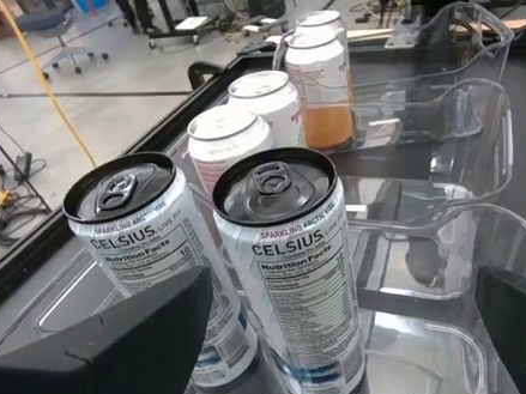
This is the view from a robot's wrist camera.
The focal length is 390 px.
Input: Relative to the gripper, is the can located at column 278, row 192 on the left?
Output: yes
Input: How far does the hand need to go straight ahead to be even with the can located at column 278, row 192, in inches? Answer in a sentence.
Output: In the pointing direction, the distance still to close between the jaws and the can located at column 278, row 192 is 2.2 in.
